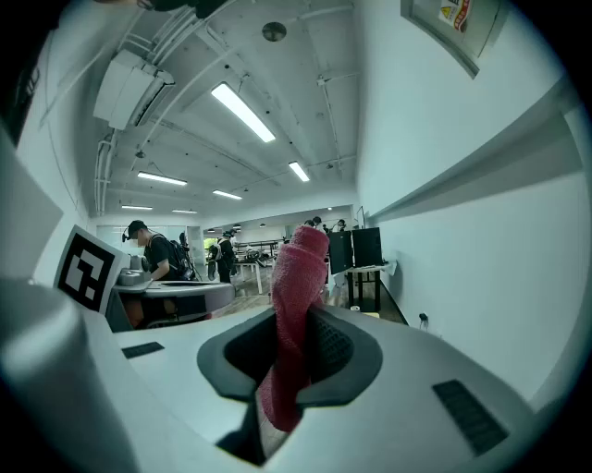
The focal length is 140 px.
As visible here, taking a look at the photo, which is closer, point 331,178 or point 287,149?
point 287,149

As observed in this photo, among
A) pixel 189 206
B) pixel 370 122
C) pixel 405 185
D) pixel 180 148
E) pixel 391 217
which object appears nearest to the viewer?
pixel 405 185

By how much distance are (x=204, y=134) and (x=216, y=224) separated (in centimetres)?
390.7

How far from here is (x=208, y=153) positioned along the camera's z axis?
9.245 feet

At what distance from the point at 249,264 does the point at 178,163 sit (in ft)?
10.903

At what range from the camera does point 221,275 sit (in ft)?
9.362

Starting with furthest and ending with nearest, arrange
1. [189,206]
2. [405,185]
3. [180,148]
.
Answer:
[189,206]
[180,148]
[405,185]

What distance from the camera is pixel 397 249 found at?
5.588ft

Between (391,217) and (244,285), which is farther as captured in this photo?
(244,285)

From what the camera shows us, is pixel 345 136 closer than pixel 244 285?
Yes

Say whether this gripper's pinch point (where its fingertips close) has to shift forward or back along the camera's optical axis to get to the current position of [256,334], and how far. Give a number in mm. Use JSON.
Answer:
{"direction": "back", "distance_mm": 36}

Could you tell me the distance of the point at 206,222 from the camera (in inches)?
214.20

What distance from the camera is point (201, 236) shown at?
16.838ft

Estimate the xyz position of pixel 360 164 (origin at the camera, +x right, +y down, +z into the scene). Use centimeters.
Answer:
(155.0, -160.0, 291.0)

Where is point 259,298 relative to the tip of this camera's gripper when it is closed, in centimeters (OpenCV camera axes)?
(-72.1, 132.8, 259.0)

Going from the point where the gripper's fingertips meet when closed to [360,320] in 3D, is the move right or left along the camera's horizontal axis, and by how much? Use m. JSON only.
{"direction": "right", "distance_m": 0.046}

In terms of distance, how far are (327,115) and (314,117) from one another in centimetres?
25.9

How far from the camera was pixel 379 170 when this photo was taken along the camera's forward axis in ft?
5.270

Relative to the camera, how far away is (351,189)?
4587 mm

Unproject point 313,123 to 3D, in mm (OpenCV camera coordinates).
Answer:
(361, -2112, 2265)

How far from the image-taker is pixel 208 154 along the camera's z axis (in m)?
2.863

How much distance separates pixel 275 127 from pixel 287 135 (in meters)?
0.347

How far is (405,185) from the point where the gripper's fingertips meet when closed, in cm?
135.1

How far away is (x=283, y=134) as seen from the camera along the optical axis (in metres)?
2.577

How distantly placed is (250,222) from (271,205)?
104.5 cm

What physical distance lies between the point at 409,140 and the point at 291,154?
3120mm

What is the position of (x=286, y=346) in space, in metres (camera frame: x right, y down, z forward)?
(-0.006, 0.080, 0.081)
